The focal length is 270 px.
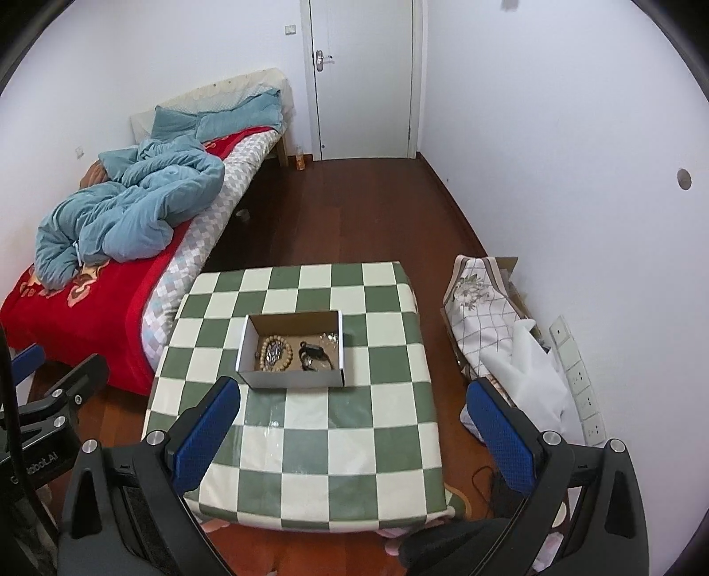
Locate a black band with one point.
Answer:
(313, 353)

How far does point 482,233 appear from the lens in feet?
4.17

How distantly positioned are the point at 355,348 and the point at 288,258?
974 mm

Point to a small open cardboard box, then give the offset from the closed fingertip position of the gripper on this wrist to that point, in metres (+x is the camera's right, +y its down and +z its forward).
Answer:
[293, 380], offset (-0.102, 0.098, 0.310)

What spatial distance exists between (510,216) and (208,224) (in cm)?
119.6

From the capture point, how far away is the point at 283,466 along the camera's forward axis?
0.38 m

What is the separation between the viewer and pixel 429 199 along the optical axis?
1.76m

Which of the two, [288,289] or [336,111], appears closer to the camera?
[288,289]

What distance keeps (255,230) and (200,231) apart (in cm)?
78.2

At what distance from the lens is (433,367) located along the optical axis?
0.97 meters

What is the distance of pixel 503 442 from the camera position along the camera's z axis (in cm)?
7.6

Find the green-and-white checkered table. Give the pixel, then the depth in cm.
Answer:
[355, 421], 43.1 cm

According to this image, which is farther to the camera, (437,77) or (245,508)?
(437,77)

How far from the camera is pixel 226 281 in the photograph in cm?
65.1

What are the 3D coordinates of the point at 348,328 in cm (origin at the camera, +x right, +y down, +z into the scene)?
(-0.8, 5.8, 55.4)

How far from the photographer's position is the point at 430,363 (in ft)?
3.21

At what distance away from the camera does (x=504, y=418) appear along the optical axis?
0.08 m

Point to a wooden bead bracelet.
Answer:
[275, 352]

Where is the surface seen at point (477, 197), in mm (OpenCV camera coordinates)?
(668, -552, 1278)

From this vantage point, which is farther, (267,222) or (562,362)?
(267,222)

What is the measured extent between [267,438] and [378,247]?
116.4 cm
